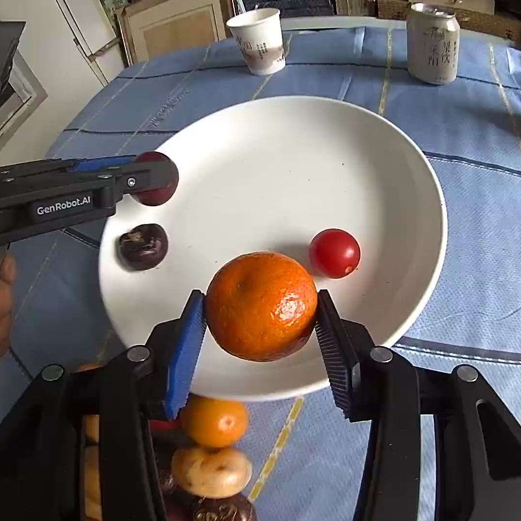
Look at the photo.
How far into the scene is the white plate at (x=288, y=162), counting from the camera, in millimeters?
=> 256mm
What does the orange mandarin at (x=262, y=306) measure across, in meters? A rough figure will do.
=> 0.04m
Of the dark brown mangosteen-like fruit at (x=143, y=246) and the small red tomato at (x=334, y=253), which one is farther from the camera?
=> The dark brown mangosteen-like fruit
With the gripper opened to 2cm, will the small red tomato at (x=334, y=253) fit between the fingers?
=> No
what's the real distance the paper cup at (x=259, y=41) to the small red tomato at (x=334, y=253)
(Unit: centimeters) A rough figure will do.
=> 30cm
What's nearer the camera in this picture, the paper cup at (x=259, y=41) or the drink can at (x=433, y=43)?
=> The drink can
